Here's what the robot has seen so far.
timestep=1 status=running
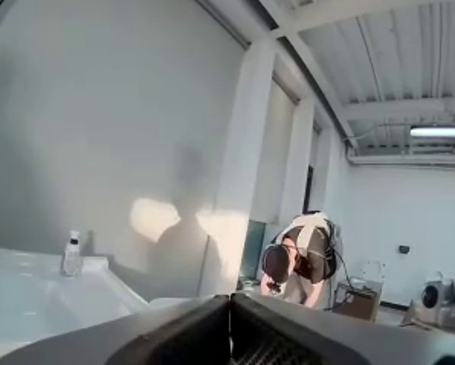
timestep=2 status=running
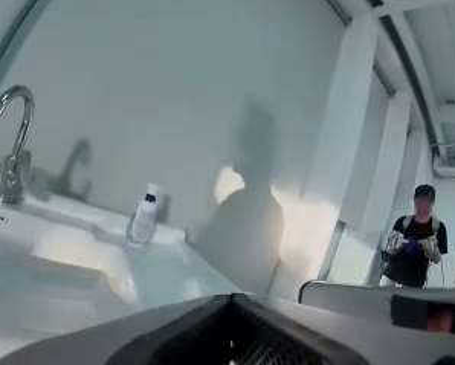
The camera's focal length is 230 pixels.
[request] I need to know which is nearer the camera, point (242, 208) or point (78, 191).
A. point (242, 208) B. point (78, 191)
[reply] B. point (78, 191)
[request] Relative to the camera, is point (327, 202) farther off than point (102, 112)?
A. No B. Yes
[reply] B. Yes
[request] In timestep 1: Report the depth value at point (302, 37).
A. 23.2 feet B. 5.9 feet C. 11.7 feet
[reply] B. 5.9 feet
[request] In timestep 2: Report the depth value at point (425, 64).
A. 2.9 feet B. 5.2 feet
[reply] B. 5.2 feet
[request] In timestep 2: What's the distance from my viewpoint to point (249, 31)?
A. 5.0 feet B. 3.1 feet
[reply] B. 3.1 feet
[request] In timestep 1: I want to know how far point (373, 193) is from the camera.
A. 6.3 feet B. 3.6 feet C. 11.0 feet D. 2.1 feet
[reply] C. 11.0 feet
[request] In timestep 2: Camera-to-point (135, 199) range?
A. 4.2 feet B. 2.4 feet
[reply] B. 2.4 feet
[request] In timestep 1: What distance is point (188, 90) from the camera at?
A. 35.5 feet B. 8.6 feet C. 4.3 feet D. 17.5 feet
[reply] C. 4.3 feet
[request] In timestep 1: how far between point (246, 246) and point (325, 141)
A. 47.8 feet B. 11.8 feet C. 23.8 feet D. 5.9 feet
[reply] D. 5.9 feet
